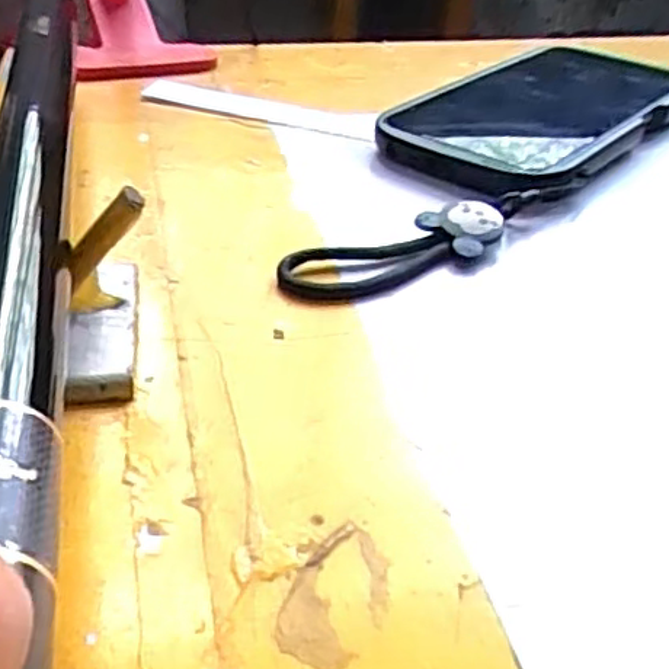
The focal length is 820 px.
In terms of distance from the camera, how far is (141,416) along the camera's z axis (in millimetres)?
190

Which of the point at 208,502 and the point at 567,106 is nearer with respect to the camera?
the point at 208,502

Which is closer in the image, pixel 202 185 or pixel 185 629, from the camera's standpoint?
pixel 185 629

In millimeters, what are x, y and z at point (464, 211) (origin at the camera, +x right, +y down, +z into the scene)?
(42, -40, 264)

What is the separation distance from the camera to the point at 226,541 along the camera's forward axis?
16.0cm

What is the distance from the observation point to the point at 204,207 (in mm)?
275

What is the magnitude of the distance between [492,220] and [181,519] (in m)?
0.145

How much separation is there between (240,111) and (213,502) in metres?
0.231

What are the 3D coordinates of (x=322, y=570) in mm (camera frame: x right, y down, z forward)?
(-2, 45, 155)

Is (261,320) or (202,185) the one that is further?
(202,185)

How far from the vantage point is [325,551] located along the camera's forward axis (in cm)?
15.9

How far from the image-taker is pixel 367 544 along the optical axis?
161 mm

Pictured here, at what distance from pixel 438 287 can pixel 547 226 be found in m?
0.060

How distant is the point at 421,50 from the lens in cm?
44.6

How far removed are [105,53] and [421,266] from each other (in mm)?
239

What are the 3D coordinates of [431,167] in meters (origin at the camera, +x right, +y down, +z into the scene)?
(0.036, -0.062, 0.304)

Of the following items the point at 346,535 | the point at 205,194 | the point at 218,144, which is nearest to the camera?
the point at 346,535

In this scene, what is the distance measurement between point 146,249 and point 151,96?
0.454ft

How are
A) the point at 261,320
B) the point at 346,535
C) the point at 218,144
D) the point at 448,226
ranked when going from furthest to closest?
the point at 218,144 > the point at 448,226 > the point at 261,320 > the point at 346,535

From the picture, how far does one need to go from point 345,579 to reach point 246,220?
0.481ft

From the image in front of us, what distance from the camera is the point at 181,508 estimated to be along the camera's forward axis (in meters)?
0.167

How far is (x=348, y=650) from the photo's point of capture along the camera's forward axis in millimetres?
141

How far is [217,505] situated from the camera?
0.548ft
